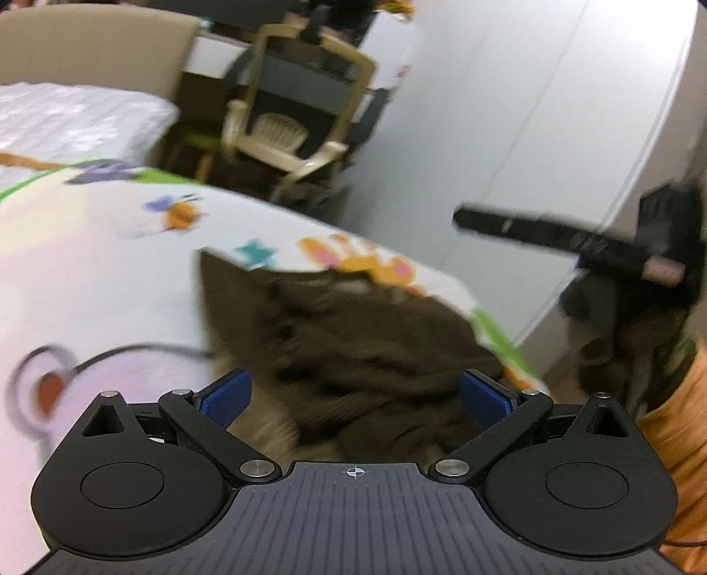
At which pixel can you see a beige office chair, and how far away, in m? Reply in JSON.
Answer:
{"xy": [292, 120], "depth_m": 1.033}

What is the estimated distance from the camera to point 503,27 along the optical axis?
2.667ft

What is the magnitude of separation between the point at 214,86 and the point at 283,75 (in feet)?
0.99

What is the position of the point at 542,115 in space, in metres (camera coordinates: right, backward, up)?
(0.536, -0.739, 0.506)

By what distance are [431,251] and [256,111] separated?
80.7cm

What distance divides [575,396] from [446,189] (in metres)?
0.94

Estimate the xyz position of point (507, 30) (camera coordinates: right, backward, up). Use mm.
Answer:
(538, -797, 922)

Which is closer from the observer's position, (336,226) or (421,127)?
(421,127)

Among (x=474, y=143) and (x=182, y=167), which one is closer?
(x=474, y=143)

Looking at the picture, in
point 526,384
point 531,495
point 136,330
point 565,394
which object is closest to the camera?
point 531,495

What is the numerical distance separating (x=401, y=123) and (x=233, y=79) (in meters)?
0.71

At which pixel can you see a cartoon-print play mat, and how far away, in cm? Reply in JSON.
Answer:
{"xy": [111, 266], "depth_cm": 23.1}

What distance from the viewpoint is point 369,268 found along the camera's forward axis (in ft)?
1.41

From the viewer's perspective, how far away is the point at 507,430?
73 millimetres

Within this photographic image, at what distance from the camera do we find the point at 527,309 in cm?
78.9

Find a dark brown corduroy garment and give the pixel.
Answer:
(363, 336)

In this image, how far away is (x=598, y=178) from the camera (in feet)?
2.02

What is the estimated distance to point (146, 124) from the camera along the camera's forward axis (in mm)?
583

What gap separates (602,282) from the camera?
0.17 metres

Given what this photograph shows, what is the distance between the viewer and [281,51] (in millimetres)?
928
